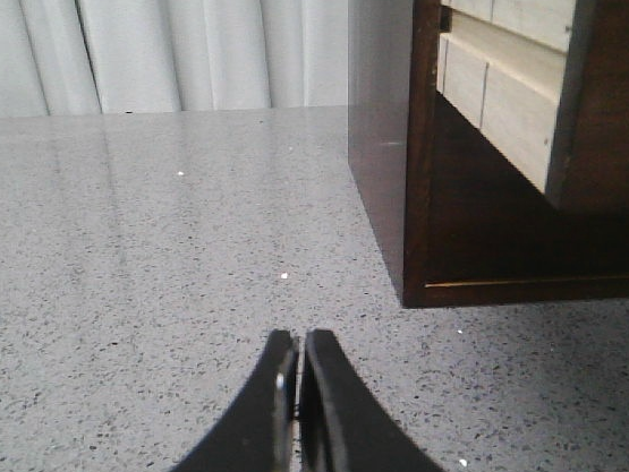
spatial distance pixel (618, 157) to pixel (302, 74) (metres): 0.665
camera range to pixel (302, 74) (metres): 0.759
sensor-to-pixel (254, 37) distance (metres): 0.728
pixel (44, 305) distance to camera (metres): 0.316
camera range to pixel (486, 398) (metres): 0.239
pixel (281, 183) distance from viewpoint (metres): 0.485
